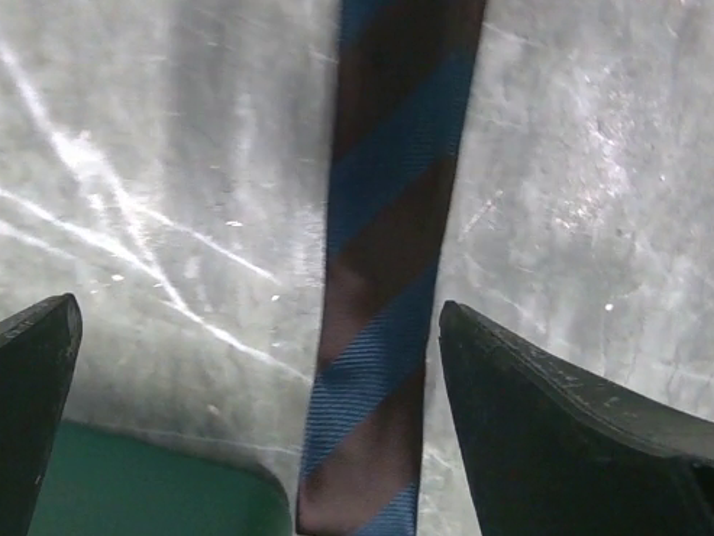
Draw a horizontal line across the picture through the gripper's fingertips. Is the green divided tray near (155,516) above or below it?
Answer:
below
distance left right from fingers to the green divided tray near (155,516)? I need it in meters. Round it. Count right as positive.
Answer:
-0.04
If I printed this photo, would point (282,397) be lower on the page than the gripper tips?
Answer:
yes
